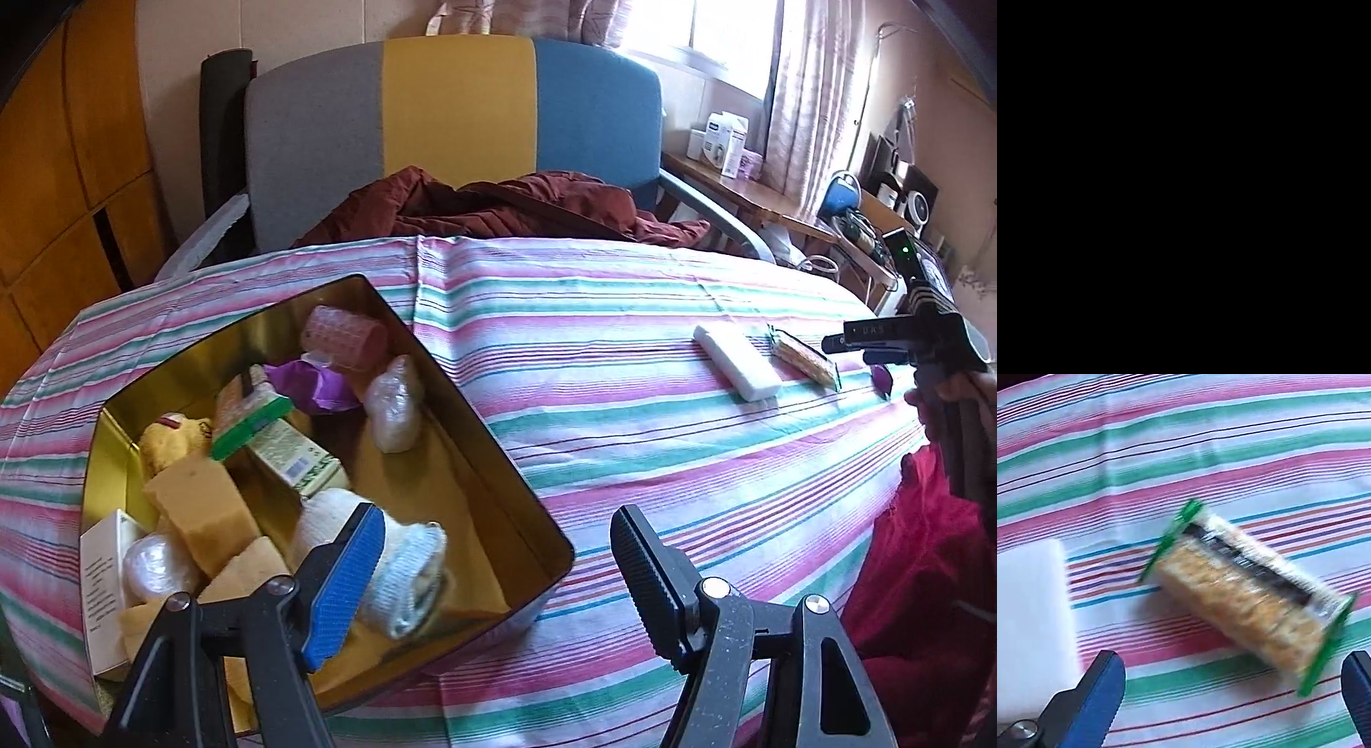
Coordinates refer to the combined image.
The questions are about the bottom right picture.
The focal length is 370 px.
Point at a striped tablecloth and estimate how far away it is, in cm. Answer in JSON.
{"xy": [1300, 424], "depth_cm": 26.0}
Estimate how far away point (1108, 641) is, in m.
0.186
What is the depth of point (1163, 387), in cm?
28.0
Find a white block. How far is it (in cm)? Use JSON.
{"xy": [1024, 616], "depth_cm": 17.3}
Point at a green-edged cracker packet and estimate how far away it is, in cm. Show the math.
Position in the image: (1250, 597)
Edge pixels: (1159, 543), (1335, 649)
Size in pixels = √((1335 − 1159)² + (649 − 543)²) = 205 px
Actual size ≈ 10.8 cm
Depth = focal length × actual size / size in pixels = 370 × 10.8 / 205 = 19.5 cm
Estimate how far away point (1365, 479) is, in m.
0.237
